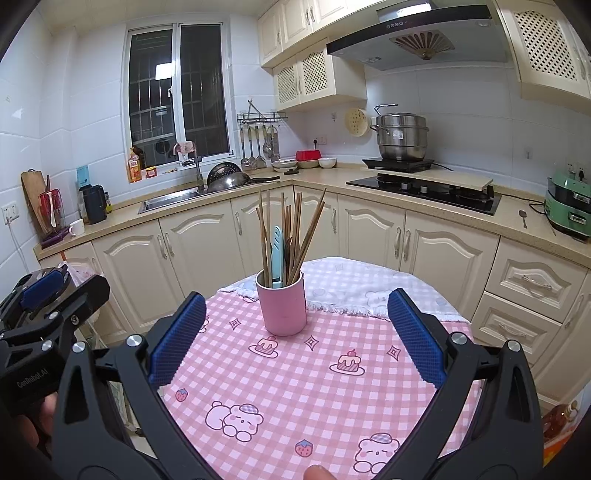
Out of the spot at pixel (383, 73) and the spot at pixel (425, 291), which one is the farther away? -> The spot at pixel (383, 73).
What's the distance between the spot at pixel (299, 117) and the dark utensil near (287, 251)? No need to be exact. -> 1.92 meters.
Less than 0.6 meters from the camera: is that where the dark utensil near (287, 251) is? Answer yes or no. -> Yes.
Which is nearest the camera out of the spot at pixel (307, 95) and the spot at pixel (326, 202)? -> The spot at pixel (326, 202).
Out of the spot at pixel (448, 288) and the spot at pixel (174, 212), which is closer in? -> The spot at pixel (448, 288).
